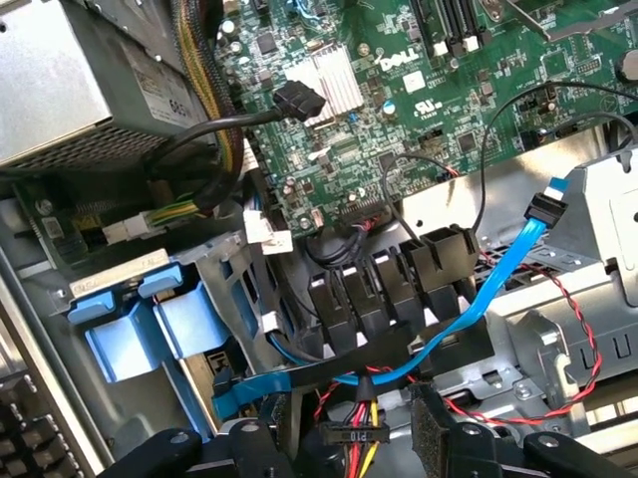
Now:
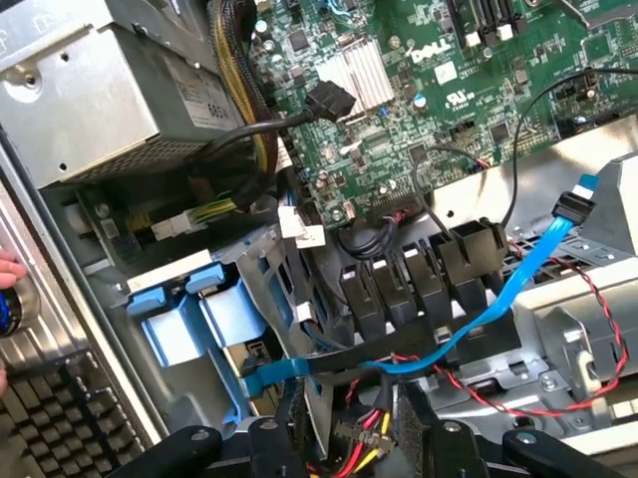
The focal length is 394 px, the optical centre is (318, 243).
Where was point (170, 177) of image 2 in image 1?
[126, 178]
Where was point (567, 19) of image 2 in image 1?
[529, 34]
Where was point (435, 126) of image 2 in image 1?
[404, 134]
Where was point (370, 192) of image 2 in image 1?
[339, 200]
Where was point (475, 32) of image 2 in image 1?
[442, 42]
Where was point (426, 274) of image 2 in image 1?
[397, 281]
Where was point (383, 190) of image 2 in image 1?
[352, 198]
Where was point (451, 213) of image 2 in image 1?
[420, 223]
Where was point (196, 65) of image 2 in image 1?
[158, 57]
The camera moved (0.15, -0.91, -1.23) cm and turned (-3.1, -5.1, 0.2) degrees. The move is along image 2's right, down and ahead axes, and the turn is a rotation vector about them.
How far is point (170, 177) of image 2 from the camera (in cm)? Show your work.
Match in image 1: (126, 178)
Lens distortion: small
With the camera's turn undone = (126, 178) rotated by (3.1, 5.1, -0.2) degrees = (166, 159)
Parallax in y = 159 - 177 = -18 px
Pixels from centre = 159 - 243 = -84 px
Depth = (focal length * move down - pixels from centre * move ahead) / parallax = (394 * (-0.91) - (-84) * (-1.23)) / (-18) = (-358.54 - 103.32) / (-18) = -461.86 / (-18) = 25.7 cm
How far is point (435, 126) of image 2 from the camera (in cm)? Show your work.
Match in image 1: (404, 134)
Lens distortion: small
With the camera's turn undone = (404, 134) rotated by (3.1, 5.1, -0.2) degrees = (443, 107)
Parallax in y = 107 - 126 = -19 px
Pixels from centre = 107 - 243 = -136 px
Depth = (focal length * move down - pixels from centre * move ahead) / parallax = (394 * (-0.91) - (-136) * (-1.23)) / (-19) = (-358.54 - 167.28) / (-19) = -525.82 / (-19) = 27.7 cm
